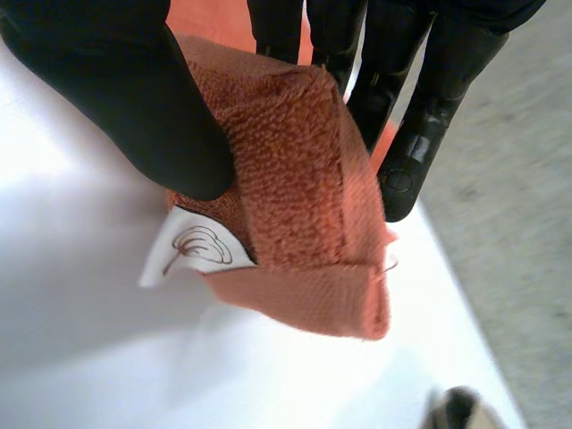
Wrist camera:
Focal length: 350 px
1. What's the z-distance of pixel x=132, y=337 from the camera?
167 mm
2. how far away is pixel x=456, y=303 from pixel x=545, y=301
115 mm
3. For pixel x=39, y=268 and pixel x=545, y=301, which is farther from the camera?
pixel x=545, y=301
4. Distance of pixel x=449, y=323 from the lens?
510 mm
